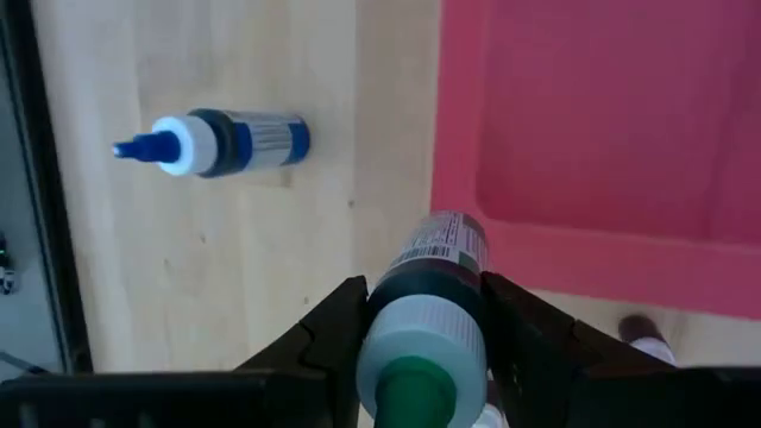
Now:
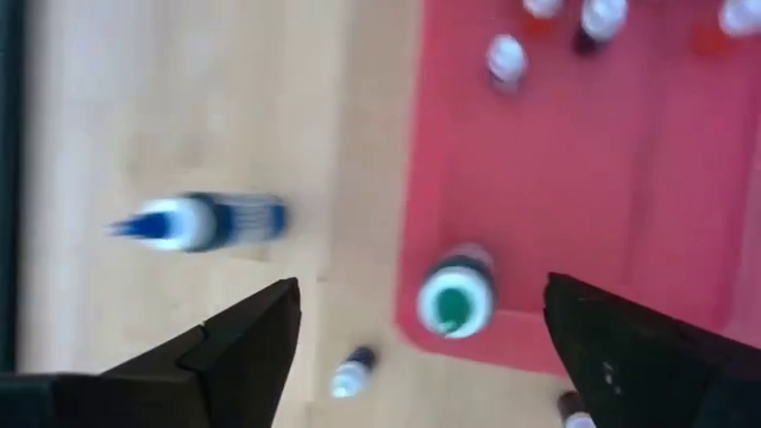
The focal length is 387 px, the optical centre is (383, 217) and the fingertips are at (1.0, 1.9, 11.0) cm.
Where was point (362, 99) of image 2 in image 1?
out of view
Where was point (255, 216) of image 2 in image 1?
[270, 136]
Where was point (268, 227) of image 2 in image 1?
[289, 149]
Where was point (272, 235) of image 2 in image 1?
[295, 159]
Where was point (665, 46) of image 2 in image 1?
out of view
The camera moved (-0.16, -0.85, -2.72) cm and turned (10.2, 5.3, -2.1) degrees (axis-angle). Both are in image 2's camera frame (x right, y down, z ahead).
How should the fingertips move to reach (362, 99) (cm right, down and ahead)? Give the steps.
In image 1: out of view, so can't triangulate
Depth: about 26.1 cm
Right of the camera = (x - centre x) * depth / focal length = (362 - 383) * 26.1 / 387 = -1.4 cm
Down from the camera = (y - centre y) * depth / focal length = (99 - 217) * 26.1 / 387 = -8.0 cm
Offset = (right, down, depth) - fingertips = (-1.4, -8.0, 26.1) - (1.0, 1.9, 11.0) = (-2.4, -9.9, 15.1) cm
Between the fingers? no
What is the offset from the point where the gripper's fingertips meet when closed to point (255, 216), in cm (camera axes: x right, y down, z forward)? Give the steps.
In image 1: (270, 136)
Lens distortion: small
Without the rotation = (270, 136) rotated by (-10.2, -5.3, 2.1) degrees = (235, 200)
Parallax in x = 235 - 255 = -20 px
Pixels from centre = 235 - 383 = -148 px
Depth = (focal length * move right - pixels from centre * move ahead) / parallax = (387 * (-0.16) - (-148) * (-2.72)) / (-20) = (-61.92 - 402.56) / (-20) = -464.48 / (-20) = 23.2 cm
Right of the camera = (x - centre x) * depth / focal length = (255 - 383) * 23.2 / 387 = -7.7 cm
Down from the camera = (y - centre y) * depth / focal length = (216 - 217) * 23.2 / 387 = -0.1 cm
Offset = (right, down, depth) - fingertips = (-7.7, -0.1, 23.2) - (1.0, 1.9, 11.0) = (-8.7, -2.0, 12.2) cm
Between the fingers? no
